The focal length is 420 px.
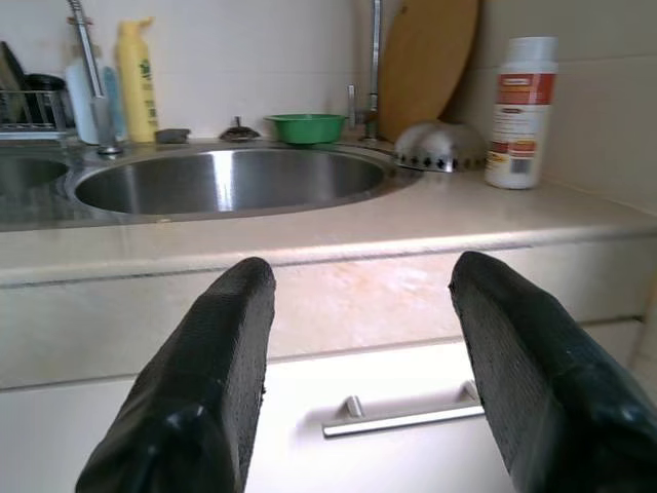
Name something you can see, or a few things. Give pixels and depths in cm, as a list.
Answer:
- cabinet handle (404, 419): 29.3 cm

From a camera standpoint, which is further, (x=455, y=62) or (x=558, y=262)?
(x=455, y=62)

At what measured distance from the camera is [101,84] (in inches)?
25.63

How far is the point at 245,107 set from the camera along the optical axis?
0.777m

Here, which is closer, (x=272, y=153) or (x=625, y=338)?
(x=625, y=338)

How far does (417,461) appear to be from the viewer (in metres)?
0.336

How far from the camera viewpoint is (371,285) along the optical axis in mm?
274

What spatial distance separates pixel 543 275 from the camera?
29.7cm

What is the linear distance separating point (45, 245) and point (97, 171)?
0.329 m

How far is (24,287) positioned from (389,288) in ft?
0.718

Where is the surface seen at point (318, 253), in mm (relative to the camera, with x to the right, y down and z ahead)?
(-6, 8, 258)

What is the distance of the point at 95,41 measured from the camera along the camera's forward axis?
684 mm

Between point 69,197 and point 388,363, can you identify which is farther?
point 69,197

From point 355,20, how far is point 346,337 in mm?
686

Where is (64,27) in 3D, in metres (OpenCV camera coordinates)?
(-0.433, -0.348, 0.678)

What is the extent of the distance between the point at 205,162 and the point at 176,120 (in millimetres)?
144

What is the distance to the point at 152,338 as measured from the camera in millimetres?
262

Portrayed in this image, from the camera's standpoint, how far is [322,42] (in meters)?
0.776
